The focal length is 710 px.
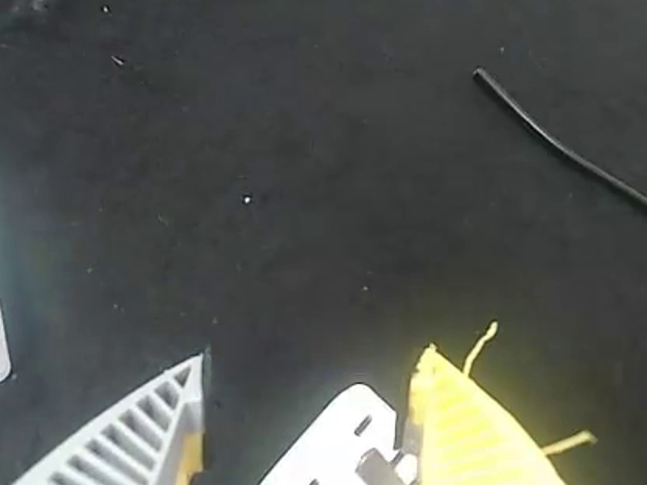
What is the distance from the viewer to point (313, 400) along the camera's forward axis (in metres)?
0.21

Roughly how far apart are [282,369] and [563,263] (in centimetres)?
10.9

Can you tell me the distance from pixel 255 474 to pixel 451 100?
159 mm

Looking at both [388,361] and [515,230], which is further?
[515,230]

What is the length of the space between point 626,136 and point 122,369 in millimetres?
209

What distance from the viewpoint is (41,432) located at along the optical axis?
7.09 inches

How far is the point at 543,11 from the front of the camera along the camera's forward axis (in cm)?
31.1

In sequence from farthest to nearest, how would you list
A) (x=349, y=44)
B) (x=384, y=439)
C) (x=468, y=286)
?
(x=349, y=44), (x=468, y=286), (x=384, y=439)

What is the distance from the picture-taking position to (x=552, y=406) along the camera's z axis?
0.22 metres

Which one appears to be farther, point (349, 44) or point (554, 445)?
point (349, 44)

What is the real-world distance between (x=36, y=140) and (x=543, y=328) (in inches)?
6.93

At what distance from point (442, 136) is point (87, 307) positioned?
0.466 ft

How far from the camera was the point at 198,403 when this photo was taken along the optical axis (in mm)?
107

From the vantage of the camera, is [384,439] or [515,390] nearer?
[384,439]

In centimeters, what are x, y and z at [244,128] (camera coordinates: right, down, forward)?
(-2.7, -4.0, 24.8)

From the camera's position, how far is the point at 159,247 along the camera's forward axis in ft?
0.72

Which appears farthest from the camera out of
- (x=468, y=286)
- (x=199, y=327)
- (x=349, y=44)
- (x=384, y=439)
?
(x=349, y=44)

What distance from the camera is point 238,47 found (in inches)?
10.40

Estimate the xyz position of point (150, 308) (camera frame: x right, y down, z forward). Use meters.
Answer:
(-0.052, 0.020, 0.207)

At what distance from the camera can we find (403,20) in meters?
0.29

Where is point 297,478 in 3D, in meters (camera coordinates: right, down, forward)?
(-0.006, 0.058, 0.172)

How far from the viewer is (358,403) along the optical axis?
0.604 feet

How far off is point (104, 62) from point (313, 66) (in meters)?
0.08
